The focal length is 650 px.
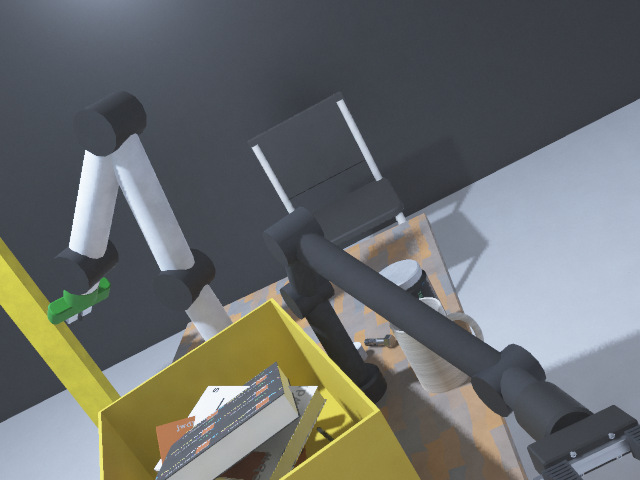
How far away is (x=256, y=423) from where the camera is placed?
0.66 m

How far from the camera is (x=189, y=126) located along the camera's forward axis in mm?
3224

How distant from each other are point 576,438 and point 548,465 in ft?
0.11

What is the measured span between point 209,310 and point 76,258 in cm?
25.5

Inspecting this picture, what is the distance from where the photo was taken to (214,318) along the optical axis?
1236 mm

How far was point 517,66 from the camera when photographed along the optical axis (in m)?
3.22

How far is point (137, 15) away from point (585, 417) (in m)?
2.96

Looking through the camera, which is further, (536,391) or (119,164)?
(119,164)

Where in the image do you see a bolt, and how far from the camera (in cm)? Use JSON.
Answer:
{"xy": [381, 341], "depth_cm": 104.9}

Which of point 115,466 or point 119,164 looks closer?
point 115,466

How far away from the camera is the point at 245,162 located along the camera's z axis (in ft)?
10.83

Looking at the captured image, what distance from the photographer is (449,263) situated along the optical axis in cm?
277.5

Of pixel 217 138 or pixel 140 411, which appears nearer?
pixel 140 411

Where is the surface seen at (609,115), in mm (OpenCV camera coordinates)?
(1466, -631, 3313)

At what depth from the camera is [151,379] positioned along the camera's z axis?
3.140 ft

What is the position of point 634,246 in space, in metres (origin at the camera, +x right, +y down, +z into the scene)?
(1.075, 0.022, 2.235)

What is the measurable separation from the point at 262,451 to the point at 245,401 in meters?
0.06

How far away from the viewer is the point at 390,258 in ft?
4.38
